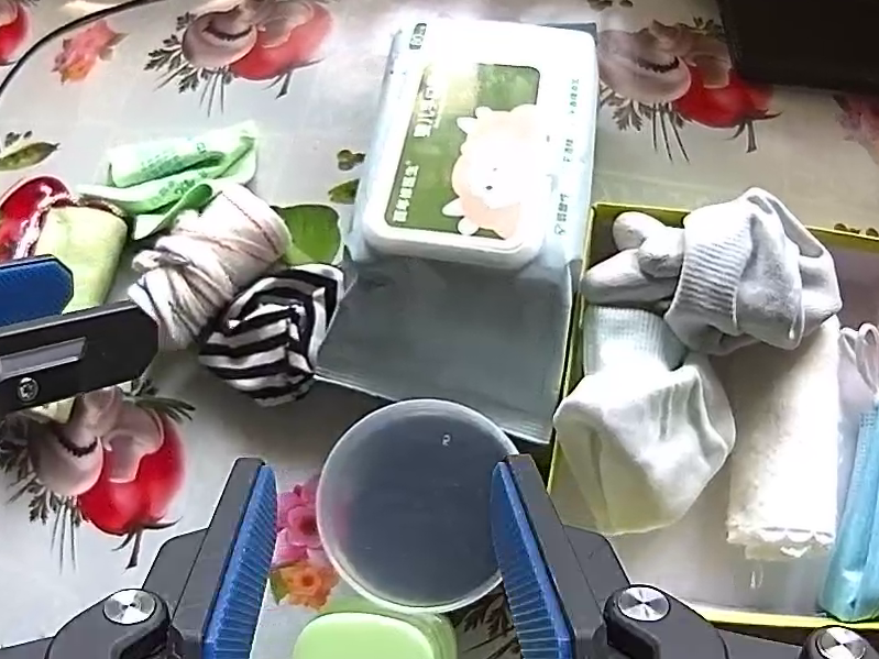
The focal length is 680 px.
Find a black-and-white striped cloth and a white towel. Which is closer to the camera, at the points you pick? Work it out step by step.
Black-and-white striped cloth: pixel (266, 340), depth ≈ 28.1 cm
White towel: pixel (786, 395), depth ≈ 22.3 cm
Depths: 22.3 < 28.1
Answer: white towel
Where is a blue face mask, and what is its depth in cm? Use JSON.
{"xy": [877, 549], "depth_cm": 18.5}
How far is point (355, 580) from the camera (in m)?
0.207
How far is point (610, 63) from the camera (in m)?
0.326
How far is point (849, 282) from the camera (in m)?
0.248
